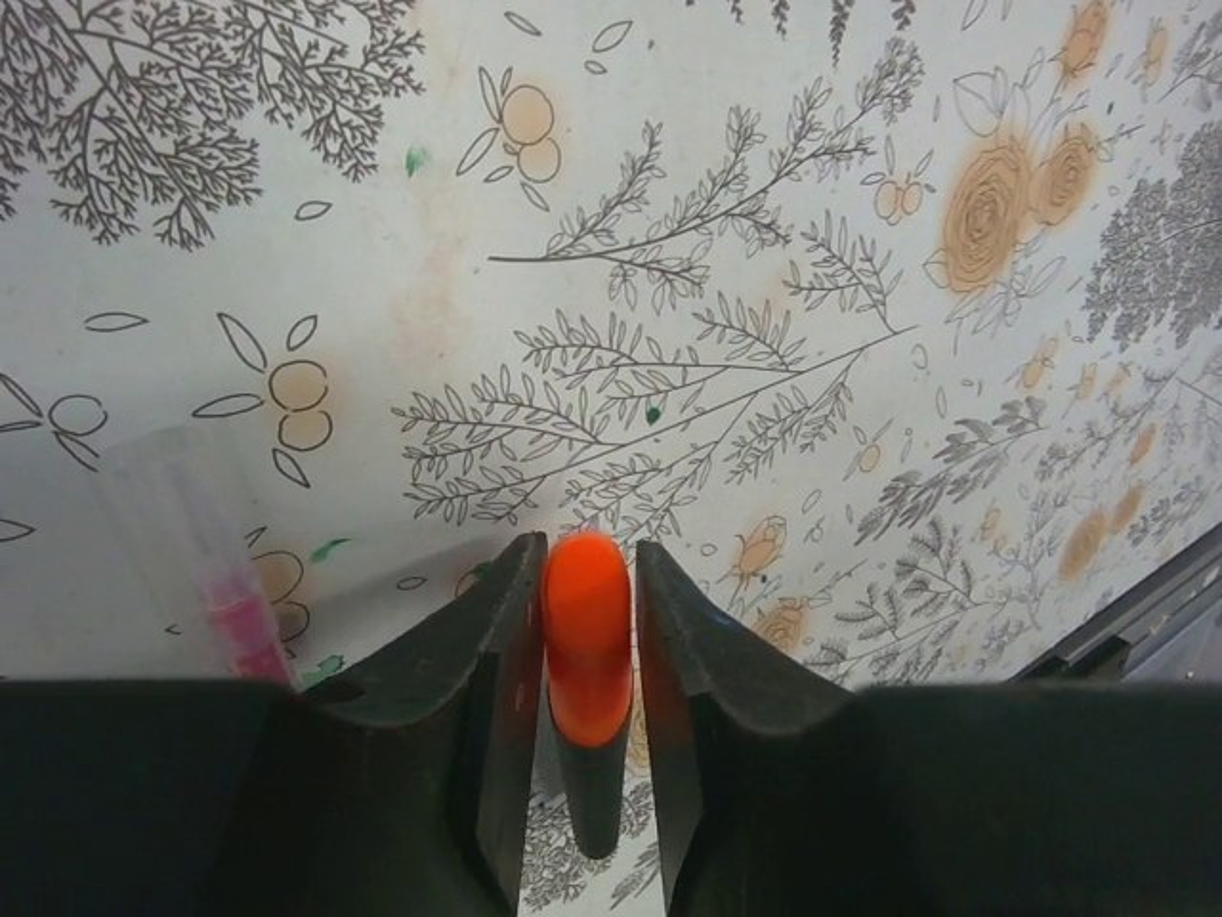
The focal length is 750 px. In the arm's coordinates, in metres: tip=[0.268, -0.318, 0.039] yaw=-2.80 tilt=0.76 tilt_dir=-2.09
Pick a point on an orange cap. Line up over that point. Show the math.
Orange cap: pixel (587, 593)
Where the gripper would land: (536, 518)
Error right in the image: about -0.013 m (measured parallel to the ground, though from here the point appears right of the landing spot)
Error up in the image: about 0.005 m (measured parallel to the ground, though from here the point appears below the landing spot)
Image right, in the arm's axes = (cos(yaw), sin(yaw)) = (cos(-2.80), sin(-2.80)) = (-0.942, -0.335)
Image up, in the arm's axes = (-sin(yaw), cos(yaw)) = (0.335, -0.942)
Move = error right * image right + error up * image up = -0.013 * (-0.942, -0.335) + 0.005 * (0.335, -0.942) = (0.014, 0.000) m
Goal = tip + move = (0.268, -0.318) + (0.014, 0.000) = (0.282, -0.318) m
Distance to move = sqrt(0.014^2 + 0.000^2) = 0.014 m
Lined up before moving (within 0.02 m)? 0.014 < 0.02, so yes
